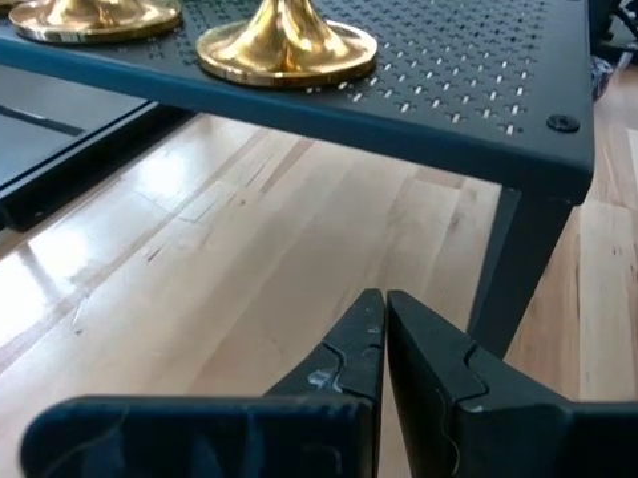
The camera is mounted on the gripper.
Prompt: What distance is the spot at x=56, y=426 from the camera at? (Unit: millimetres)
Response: approximately 36 millimetres

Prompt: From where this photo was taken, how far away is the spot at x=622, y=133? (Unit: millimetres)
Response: approximately 393 millimetres

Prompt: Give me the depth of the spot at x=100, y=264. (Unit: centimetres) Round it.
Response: approximately 27 centimetres

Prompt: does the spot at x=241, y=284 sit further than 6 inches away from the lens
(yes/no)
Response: yes

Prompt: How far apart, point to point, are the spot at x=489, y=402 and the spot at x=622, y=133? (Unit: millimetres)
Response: approximately 450 millimetres

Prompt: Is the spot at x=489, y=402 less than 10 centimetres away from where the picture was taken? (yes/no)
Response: yes

